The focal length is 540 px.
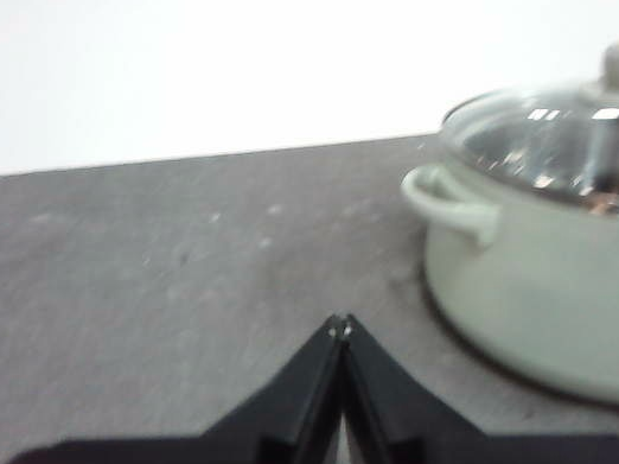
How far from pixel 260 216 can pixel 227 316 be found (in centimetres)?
17.5

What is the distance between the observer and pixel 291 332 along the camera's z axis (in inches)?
16.02

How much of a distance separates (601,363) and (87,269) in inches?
16.60

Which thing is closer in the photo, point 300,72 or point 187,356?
point 187,356

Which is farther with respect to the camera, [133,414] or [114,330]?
[114,330]

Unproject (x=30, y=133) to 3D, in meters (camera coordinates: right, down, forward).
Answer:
(-0.356, -0.126, 0.713)

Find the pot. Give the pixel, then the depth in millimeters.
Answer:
(557, 296), 293 millimeters

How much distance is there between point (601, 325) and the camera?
0.934 ft

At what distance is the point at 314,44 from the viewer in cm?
71.3

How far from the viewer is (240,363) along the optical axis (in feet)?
1.25

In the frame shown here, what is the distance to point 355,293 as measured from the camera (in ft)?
1.47

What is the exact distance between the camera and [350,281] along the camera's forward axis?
0.46m

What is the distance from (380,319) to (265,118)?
41.9 centimetres

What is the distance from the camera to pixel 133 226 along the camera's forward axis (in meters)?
0.58

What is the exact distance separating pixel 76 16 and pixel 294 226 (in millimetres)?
375

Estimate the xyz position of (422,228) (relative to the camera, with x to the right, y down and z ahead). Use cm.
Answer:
(11.5, -0.4, 53.9)

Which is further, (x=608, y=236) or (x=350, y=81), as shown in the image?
(x=350, y=81)

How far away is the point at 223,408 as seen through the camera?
1.134 feet
